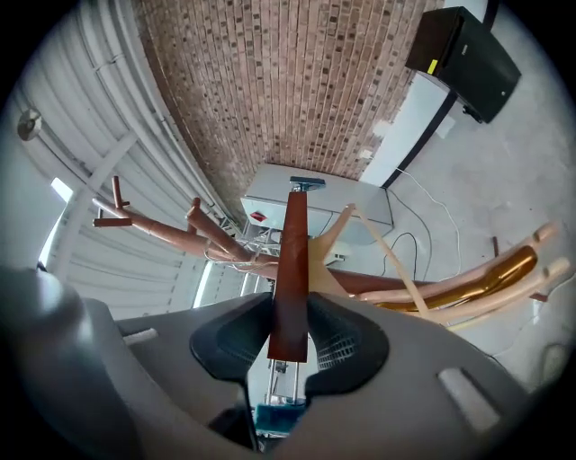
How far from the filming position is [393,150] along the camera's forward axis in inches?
37.61

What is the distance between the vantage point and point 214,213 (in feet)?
7.762

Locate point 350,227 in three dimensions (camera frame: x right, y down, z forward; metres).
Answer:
(0.601, 0.000, 1.246)

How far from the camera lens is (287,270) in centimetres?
11.6

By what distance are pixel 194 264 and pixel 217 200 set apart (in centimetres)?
143.2

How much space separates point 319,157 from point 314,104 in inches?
20.67

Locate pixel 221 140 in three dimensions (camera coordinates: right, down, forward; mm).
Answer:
(-735, -966, 1265)

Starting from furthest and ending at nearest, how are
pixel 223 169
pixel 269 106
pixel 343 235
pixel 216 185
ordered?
pixel 216 185
pixel 223 169
pixel 343 235
pixel 269 106

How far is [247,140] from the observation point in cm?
123.9

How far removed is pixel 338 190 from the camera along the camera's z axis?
4.208ft

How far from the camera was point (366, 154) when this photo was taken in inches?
43.37

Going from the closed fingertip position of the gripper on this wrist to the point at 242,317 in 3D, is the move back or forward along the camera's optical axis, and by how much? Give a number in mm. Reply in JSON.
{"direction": "back", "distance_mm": 39}

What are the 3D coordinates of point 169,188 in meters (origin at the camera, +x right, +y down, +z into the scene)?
(-1.757, -0.587, 1.595)

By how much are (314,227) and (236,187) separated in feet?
4.707

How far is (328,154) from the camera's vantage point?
48.20 inches

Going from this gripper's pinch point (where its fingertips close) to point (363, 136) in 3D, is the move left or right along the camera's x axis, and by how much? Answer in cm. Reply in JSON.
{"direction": "right", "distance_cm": 64.8}

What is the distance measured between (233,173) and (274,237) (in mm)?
1328

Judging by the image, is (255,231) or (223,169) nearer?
(223,169)

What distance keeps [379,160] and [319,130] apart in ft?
2.113

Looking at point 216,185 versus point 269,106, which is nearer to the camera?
point 269,106

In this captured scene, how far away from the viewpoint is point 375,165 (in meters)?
1.166

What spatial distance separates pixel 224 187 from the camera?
6.904 feet

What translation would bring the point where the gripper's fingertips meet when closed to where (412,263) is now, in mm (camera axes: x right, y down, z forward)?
(970, 226, 713)

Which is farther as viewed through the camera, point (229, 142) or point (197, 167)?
point (197, 167)

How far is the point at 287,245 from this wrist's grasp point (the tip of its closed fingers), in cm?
4.3

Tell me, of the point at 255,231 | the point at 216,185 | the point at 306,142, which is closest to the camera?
the point at 306,142

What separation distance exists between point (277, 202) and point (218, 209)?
173.7 cm
